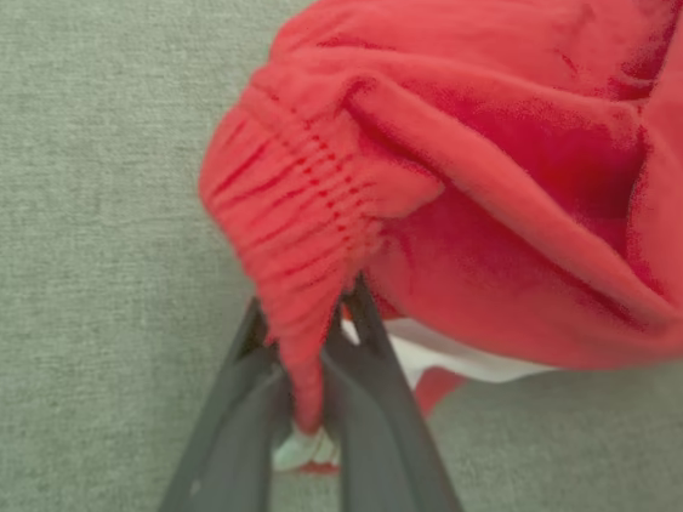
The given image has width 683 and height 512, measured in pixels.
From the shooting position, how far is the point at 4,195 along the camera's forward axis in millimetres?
152

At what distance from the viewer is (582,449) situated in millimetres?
163

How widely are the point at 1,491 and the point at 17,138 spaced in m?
0.098

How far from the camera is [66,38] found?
0.628ft

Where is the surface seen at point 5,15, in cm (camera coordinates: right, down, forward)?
(-11.6, -8.4, 19.2)

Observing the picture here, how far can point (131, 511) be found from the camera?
123mm

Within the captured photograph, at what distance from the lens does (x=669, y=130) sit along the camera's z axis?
0.568 feet

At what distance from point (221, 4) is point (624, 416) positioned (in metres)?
0.197

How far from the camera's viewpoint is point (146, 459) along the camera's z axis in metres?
0.129

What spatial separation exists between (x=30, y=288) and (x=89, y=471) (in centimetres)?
4.8

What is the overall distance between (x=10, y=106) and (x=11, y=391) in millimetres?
91

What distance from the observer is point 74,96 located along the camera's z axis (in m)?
0.177

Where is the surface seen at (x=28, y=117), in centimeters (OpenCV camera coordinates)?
(-9.4, -4.2, 16.8)

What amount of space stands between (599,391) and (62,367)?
0.474 ft

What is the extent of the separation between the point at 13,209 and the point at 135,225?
32 millimetres

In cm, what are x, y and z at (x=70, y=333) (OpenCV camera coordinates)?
(-6.6, 1.9, 13.8)

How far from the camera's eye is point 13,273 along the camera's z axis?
14.2 centimetres

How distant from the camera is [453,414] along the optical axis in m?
0.155
